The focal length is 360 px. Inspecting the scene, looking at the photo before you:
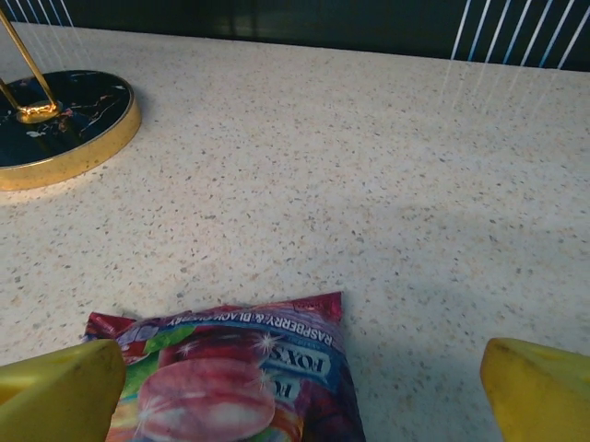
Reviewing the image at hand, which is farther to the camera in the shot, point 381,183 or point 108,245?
point 381,183

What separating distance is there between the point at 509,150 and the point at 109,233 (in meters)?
0.306

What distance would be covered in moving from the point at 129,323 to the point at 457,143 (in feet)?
0.888

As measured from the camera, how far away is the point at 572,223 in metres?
0.234

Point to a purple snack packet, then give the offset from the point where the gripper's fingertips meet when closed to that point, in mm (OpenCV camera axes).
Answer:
(230, 378), offset (-28, 26, 50)

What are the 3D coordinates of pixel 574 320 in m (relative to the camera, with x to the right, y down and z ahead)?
(0.147, 0.051, 0.189)

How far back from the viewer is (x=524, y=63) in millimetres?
390

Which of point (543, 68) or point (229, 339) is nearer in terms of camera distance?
point (229, 339)

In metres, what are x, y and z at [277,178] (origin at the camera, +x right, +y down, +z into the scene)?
(-0.014, -0.035, 0.271)

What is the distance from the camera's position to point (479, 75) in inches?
14.61

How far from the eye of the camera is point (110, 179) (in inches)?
10.82

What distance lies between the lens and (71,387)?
0.075 metres

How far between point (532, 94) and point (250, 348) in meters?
0.359

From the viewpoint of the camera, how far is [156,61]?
0.411 metres

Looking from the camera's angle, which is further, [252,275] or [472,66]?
[472,66]

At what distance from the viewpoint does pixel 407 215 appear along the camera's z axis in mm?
243

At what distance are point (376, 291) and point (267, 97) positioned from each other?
0.230 meters

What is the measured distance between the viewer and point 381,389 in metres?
0.169
